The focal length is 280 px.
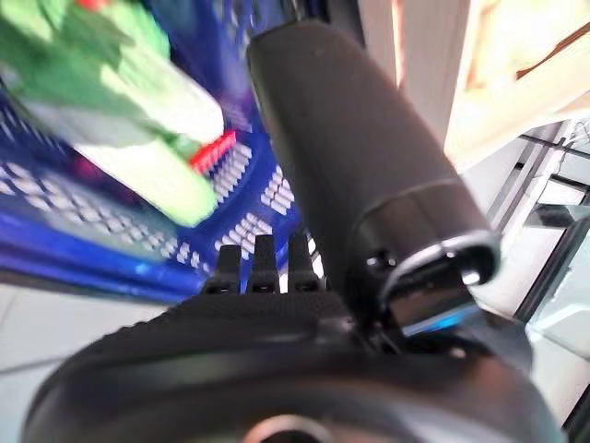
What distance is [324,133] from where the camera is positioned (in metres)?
0.06

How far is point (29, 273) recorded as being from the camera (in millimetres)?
182

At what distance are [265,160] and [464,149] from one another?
0.29 metres

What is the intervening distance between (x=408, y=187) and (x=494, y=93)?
1.287 ft

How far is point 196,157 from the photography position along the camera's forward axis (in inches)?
18.18

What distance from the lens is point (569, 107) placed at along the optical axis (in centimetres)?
34.9

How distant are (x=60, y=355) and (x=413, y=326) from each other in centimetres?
77.0

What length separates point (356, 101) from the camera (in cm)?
6.3

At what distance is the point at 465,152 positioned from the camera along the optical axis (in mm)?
346

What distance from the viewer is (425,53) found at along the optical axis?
0.824 feet

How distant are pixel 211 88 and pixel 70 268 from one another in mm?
290

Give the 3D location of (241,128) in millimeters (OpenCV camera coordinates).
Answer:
(-86, -143, 470)

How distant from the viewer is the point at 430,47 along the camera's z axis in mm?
244

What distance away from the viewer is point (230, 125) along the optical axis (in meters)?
0.47

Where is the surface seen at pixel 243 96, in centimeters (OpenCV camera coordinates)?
(-7.0, -16.7, 39.9)

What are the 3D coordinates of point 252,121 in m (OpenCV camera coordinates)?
(-0.065, -0.148, 0.446)
